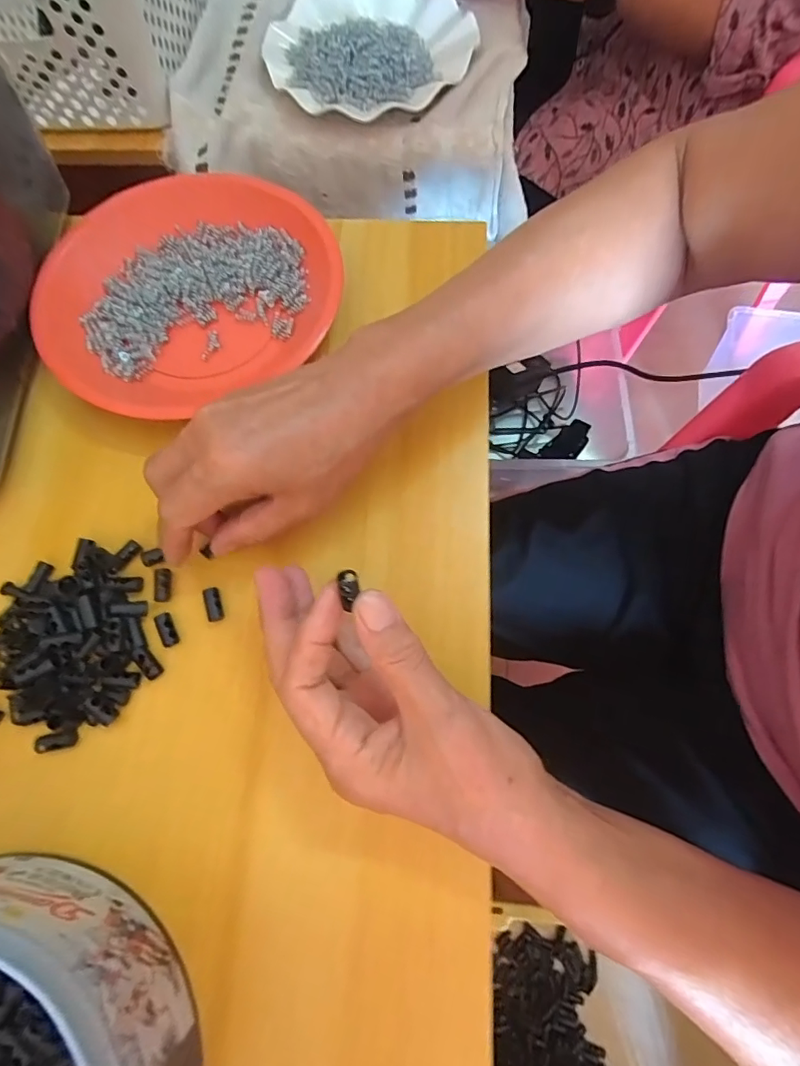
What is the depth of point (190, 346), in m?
0.33
